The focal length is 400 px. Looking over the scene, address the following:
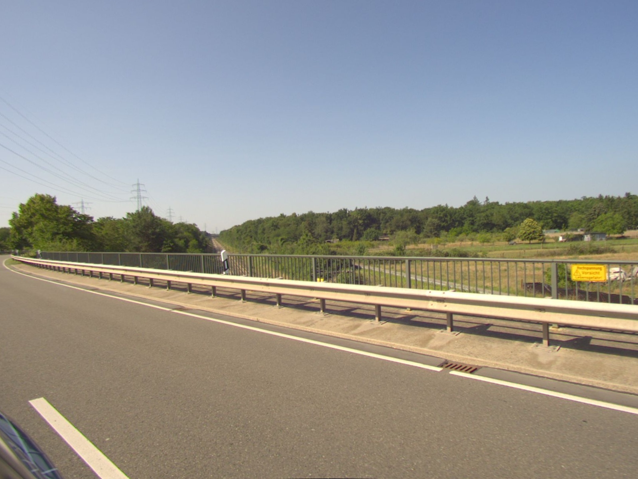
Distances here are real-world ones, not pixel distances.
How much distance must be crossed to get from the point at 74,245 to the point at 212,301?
4587 centimetres

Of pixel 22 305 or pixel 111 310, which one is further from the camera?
pixel 22 305

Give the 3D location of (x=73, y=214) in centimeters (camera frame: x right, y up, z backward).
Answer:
(-3291, 324, -5450)

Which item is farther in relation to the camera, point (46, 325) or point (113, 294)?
point (113, 294)

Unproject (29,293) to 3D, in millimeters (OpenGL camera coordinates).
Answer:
(-11505, -2082, -16243)

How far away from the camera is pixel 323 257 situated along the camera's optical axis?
7617cm

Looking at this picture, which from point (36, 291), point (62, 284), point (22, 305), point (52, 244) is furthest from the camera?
point (52, 244)

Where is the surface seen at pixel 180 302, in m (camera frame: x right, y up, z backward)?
(-3.88, -1.72, -11.30)

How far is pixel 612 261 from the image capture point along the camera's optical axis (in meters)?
68.5

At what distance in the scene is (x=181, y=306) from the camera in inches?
421

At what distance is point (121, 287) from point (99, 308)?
403 cm

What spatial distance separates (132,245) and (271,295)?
73.2 metres

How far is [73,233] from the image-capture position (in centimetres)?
5518

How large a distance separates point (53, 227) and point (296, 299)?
59.4m

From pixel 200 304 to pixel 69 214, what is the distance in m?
52.7

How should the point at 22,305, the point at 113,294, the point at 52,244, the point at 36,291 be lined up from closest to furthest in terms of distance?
the point at 22,305 < the point at 113,294 < the point at 36,291 < the point at 52,244

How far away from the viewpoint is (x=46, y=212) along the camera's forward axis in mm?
54751

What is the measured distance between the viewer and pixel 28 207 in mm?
63100

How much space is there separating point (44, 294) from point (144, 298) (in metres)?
5.98

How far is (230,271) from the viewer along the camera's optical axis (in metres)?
11.5

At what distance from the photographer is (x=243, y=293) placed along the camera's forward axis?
9.04 metres

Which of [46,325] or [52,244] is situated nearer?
[46,325]

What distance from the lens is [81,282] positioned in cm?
1983
